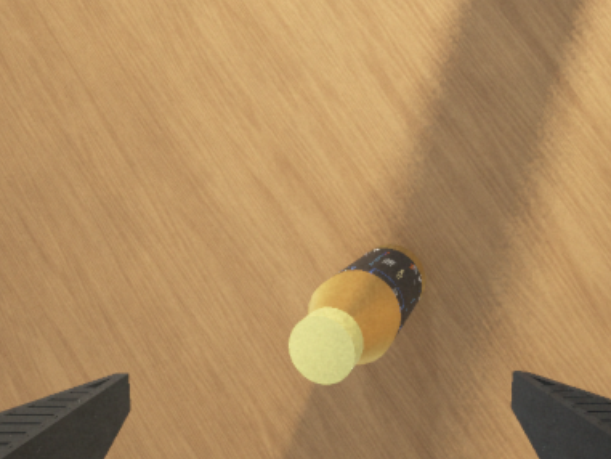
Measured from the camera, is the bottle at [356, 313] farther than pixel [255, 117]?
nope
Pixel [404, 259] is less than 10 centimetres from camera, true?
nope
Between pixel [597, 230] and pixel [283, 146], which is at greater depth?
pixel [283, 146]
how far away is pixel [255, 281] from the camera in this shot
38 centimetres
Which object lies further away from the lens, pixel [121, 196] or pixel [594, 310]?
pixel [121, 196]
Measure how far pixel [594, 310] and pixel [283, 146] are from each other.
22 centimetres
